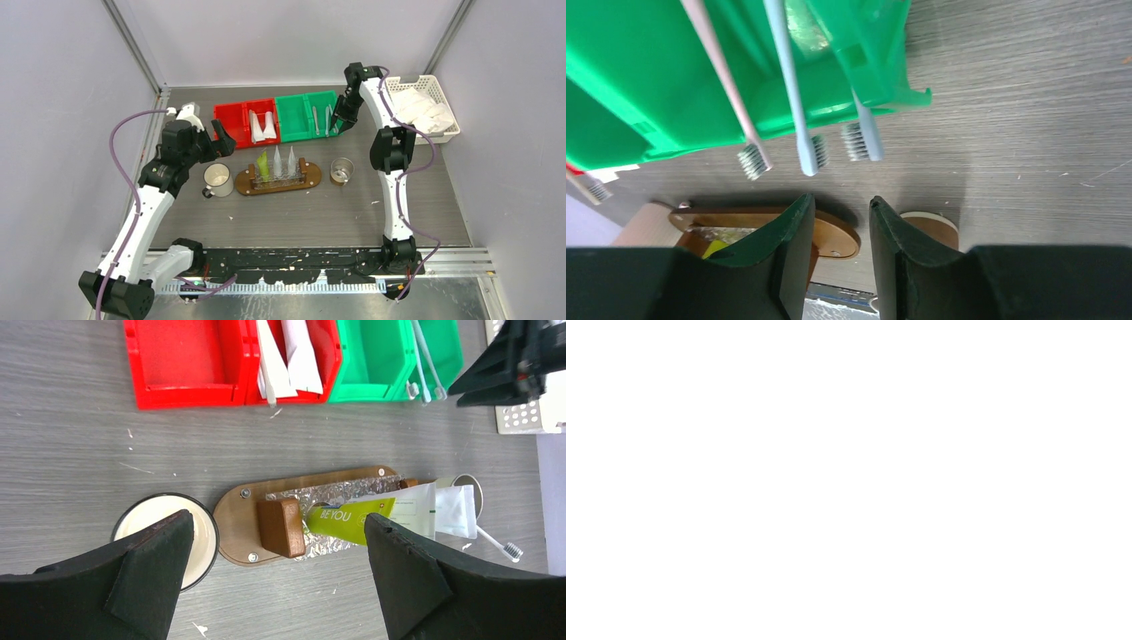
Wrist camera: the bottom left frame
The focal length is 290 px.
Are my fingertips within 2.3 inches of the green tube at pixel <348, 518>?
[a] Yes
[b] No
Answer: b
